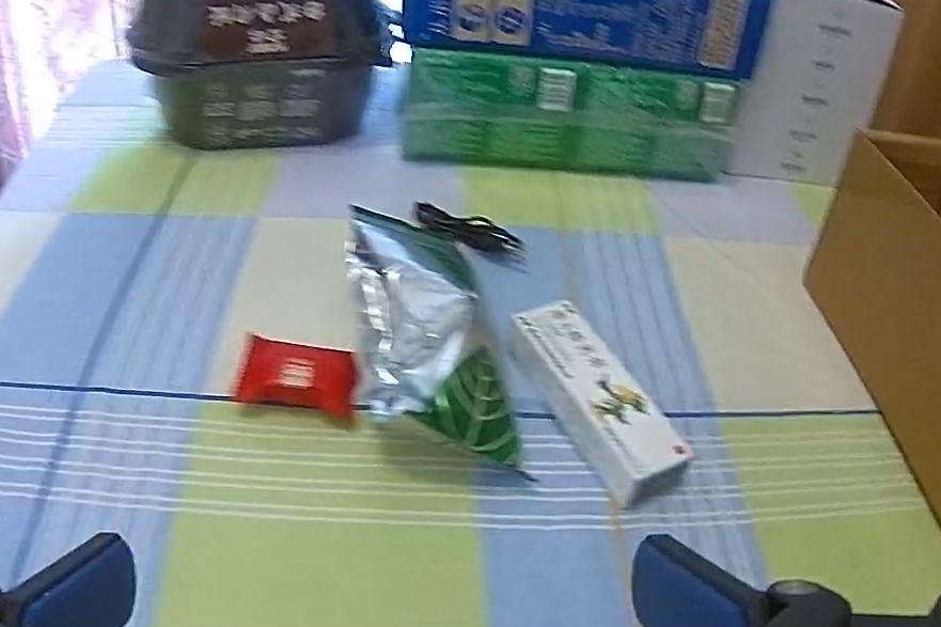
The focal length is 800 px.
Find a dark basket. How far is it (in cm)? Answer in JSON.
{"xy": [264, 43], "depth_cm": 53.9}
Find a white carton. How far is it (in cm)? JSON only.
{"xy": [819, 85], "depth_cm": 56.4}
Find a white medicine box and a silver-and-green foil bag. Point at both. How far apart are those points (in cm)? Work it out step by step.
White medicine box: at (600, 401), depth: about 40.2 cm
Silver-and-green foil bag: at (435, 353), depth: about 40.1 cm
Gap in the image plane: about 9.0 cm
Depth gap = 40.2 - 40.1 = 0.1 cm
Distance = sqrt(gap in the image plane^2 + depth gap^2) = sqrt(9.0^2 + 0.1^2) = 9.0 cm
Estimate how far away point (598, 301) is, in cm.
50.1
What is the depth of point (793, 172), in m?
0.623
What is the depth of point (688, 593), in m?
0.114
